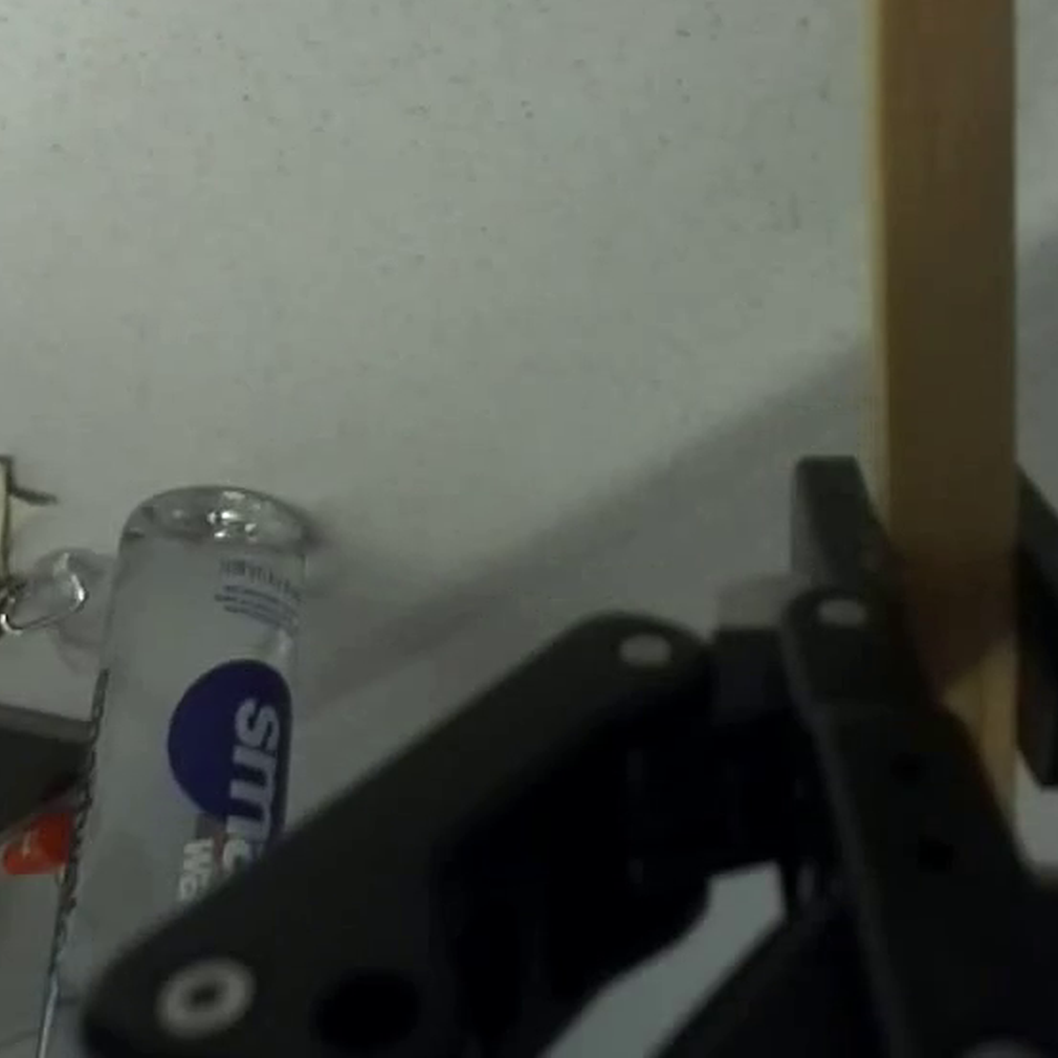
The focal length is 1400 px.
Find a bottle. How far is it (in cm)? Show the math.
Location: (178, 821)
Endpoints: (87, 764), (286, 793)
Size in the image = sqrt((286 - 87)^2 + (793 - 764)^2) = 201 px
Physical size: about 6.9 cm
Distance = focal length * physical size / size in the image = 1400 * 6.9 / 201 = 48.1 cm
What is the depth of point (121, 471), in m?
0.54
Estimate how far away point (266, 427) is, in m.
0.52
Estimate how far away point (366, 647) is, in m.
0.67
